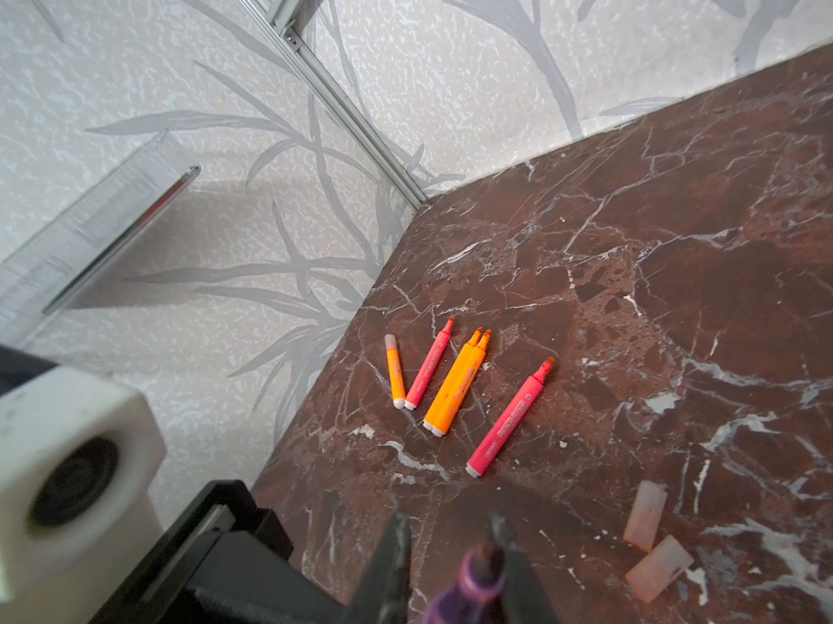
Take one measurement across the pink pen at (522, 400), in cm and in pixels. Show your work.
True size ≈ 12.2 cm
Edge pixels: (470, 474), (553, 358)
Apparent size = √((553 − 470)² + (474 − 358)²) = 143 px
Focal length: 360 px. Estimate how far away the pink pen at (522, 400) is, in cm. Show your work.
Depth = focal length × true size ÷ apparent size = 360 × 12.2 ÷ 143 = 30.7 cm
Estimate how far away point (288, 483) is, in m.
0.513
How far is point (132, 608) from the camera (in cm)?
10.8
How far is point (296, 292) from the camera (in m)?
0.684
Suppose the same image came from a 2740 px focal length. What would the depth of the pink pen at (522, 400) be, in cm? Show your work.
Depth = focal length × true size ÷ apparent size = 2740 × 12.2 ÷ 143 = 233.8 cm
